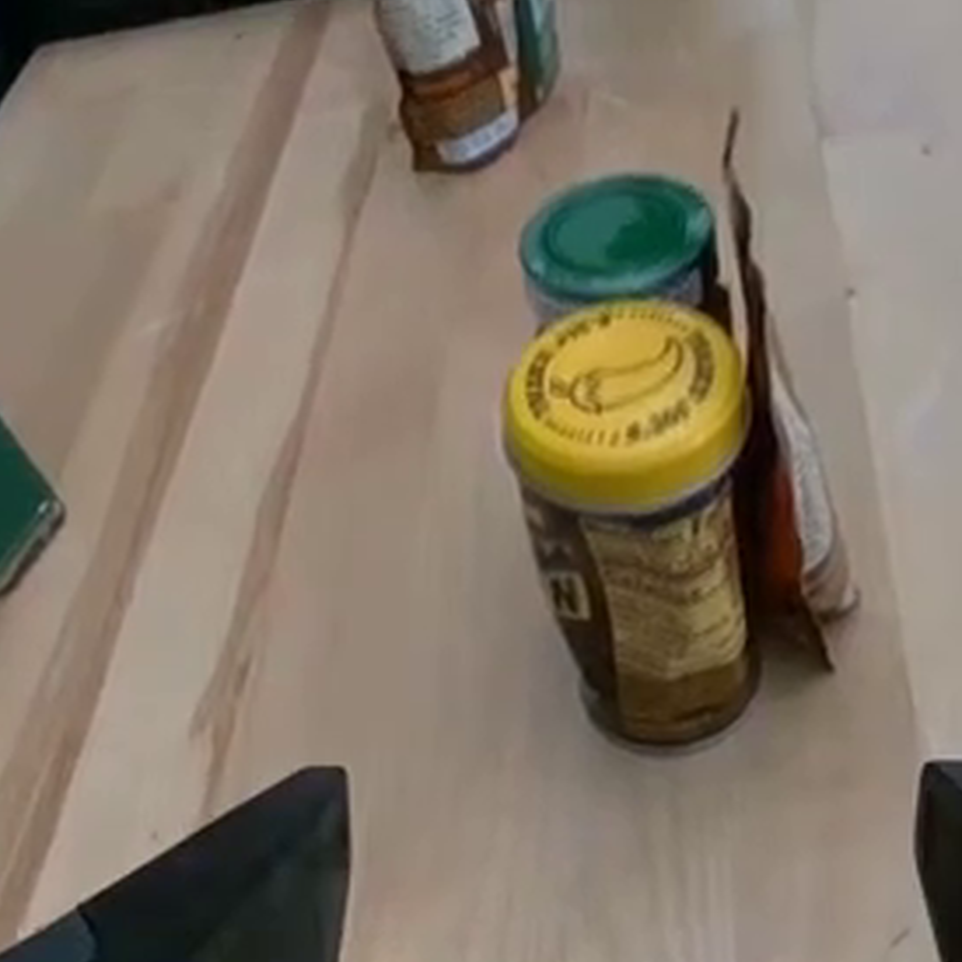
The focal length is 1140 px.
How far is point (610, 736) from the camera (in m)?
0.297
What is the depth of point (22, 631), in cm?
36.4
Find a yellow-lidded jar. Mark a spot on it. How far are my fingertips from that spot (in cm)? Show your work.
Where the fingertips would meet: at (636, 806), depth ≈ 10.9 cm
Yellow-lidded jar: at (627, 386), depth ≈ 21.9 cm
Ahead = object depth - fingertip depth = 21.9 - 10.9 = 11.0 cm
Right of the fingertips ≈ 0.9 cm
Down from the fingertips ≈ -6.3 cm
Straight-line distance = √(ahead² + right² + down²) = √(11.0² + 0.9² + (-6.3)²) = 12.7 cm
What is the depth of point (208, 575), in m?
0.363
